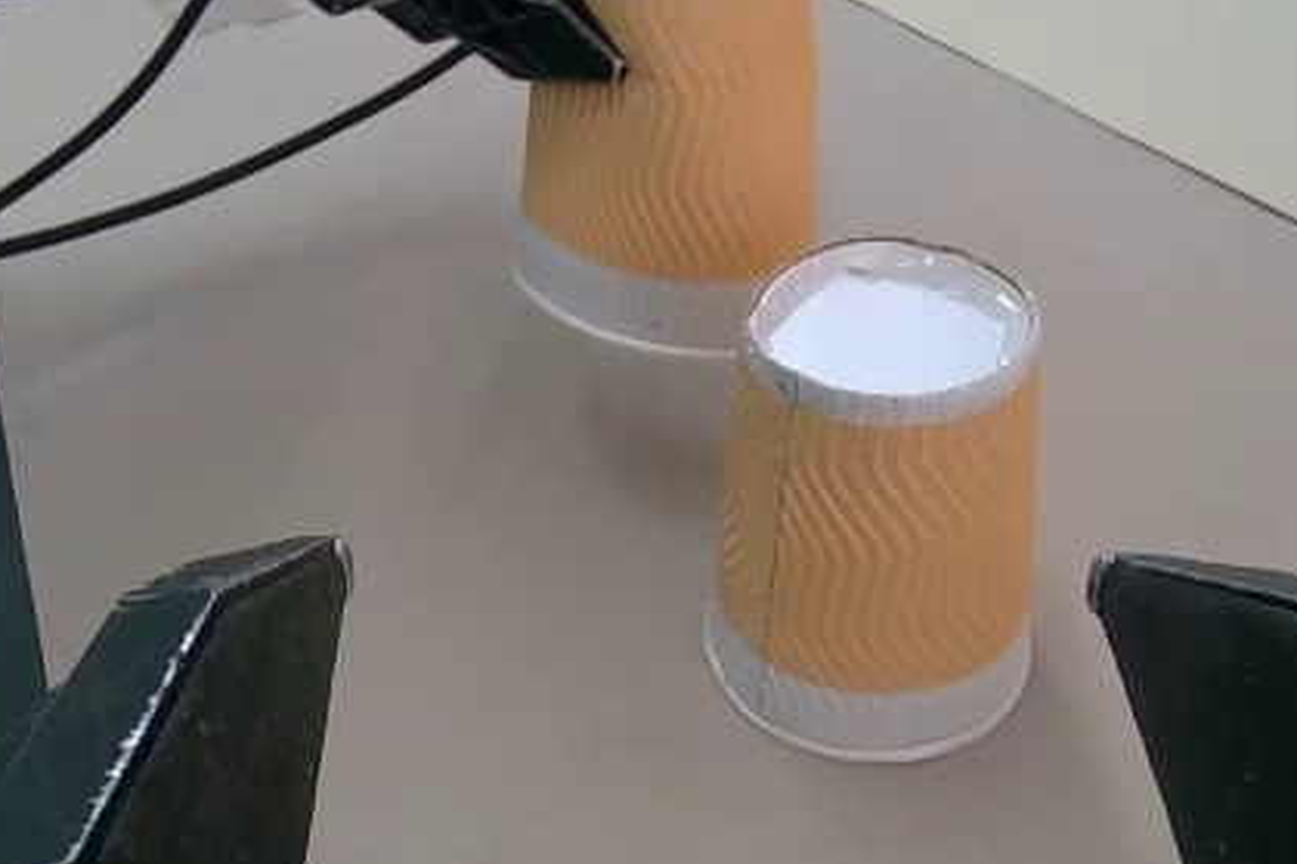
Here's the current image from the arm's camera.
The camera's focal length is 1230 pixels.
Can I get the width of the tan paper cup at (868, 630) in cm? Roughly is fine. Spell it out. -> six centimetres
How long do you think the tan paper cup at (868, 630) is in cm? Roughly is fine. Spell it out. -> ten centimetres
